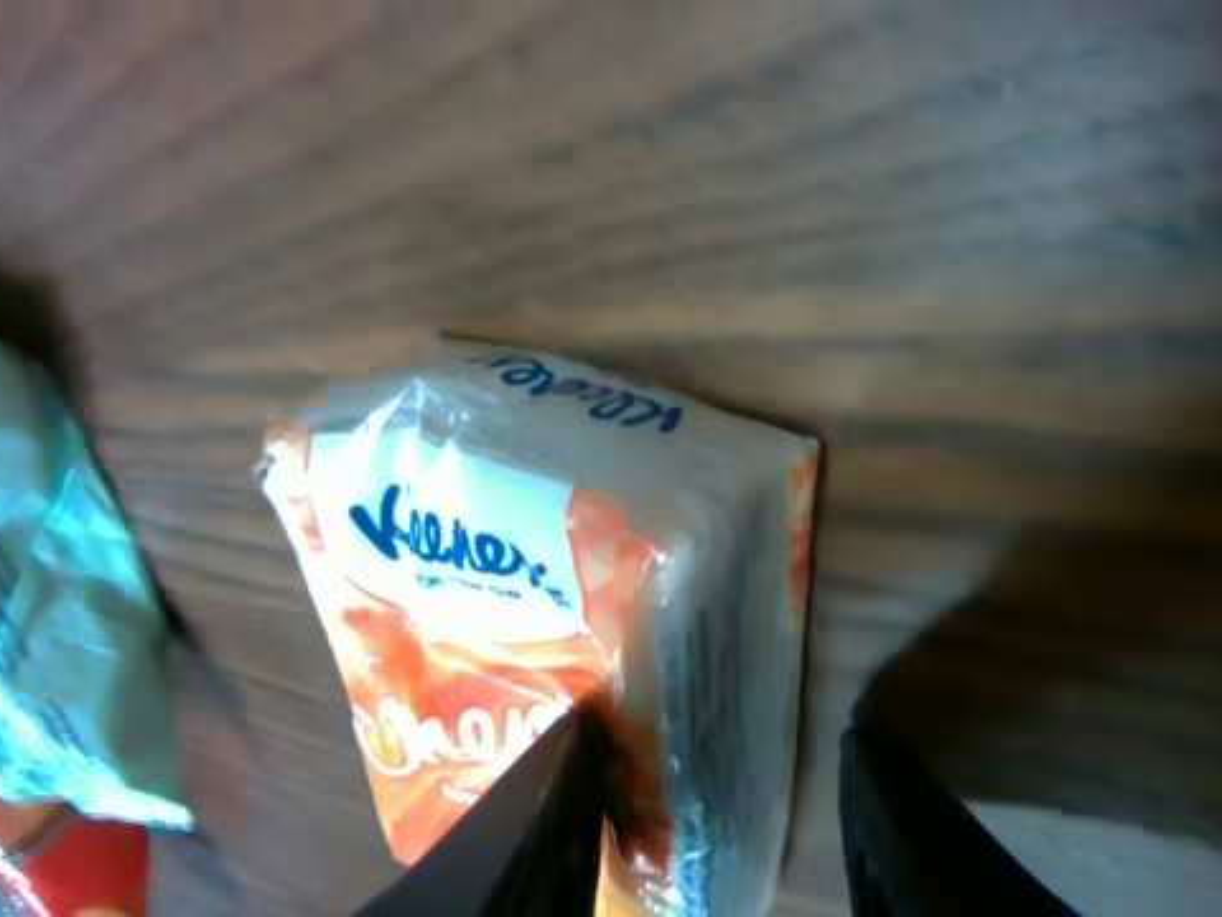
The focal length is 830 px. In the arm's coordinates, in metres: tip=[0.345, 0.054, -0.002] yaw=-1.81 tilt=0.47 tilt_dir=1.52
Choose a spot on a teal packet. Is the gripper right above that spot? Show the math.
Teal packet: at (49, 717)
Going straight down, the gripper lands at: (726, 757)
Gap right in the picture ≈ -0.151 m
Gap up in the picture ≈ -0.055 m (measured in the arm's xy plane; from this camera angle, the point appears above the landing spot)
Picture right, in the arm's axes = (cos(yaw), sin(yaw)) = (cos(-1.81), sin(-1.81)) = (-0.237, -0.972)
Picture up, in the arm's axes = (-sin(yaw), cos(yaw)) = (0.972, -0.237)
Move = gap right · picture right + gap up · picture up = -0.151 · (-0.237, -0.972) + (-0.055) · (0.972, -0.237) = (-0.018, 0.160) m
Target = tip + move = (0.345, 0.054) + (-0.018, 0.160) = (0.327, 0.214) m
Length of the move = √((-0.018)² + 0.160²) = 0.161 m
Lined up (within 0.02 m)? 0.161 ≥ 0.02, so no
